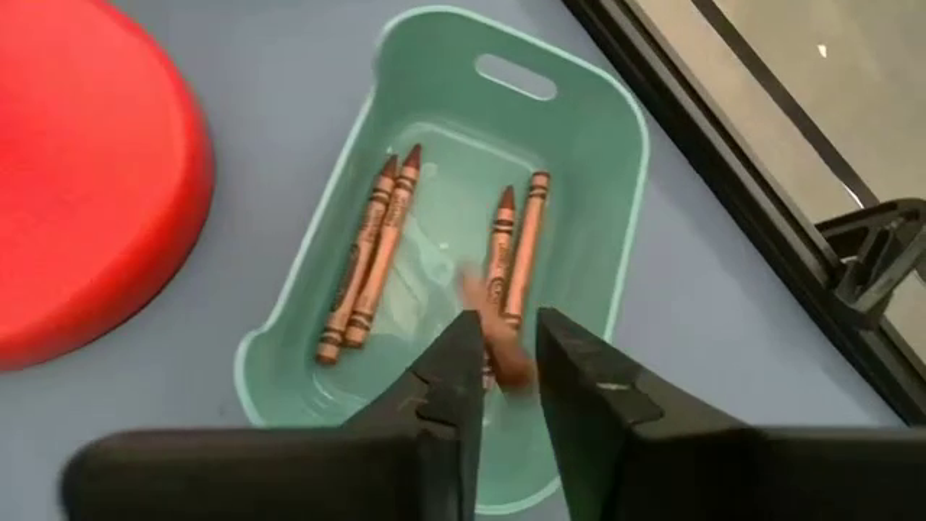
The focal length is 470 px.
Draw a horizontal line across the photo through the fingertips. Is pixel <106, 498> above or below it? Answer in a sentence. Pixel <106, 498> appears below the fingertips in the photo.
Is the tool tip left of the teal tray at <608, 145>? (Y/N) Y
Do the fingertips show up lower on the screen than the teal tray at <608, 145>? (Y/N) Y.
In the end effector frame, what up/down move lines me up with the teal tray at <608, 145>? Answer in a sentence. Relative to where the jaws point in the wrist view, the teal tray at <608, 145> is 3.2 centimetres up.
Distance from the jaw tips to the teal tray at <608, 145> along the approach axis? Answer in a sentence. The approach-axis offset between the TCP and the teal tray at <608, 145> is 9.5 centimetres.
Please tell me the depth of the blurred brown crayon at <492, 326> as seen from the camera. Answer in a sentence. The range from the camera to the blurred brown crayon at <492, 326> is 19.4 centimetres.
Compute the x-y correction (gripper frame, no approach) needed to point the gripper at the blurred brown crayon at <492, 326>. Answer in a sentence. The in-plane displacement from the gripper axis to the blurred brown crayon at <492, 326> amounts to 0.1 centimetres right and 3.8 centimetres down.
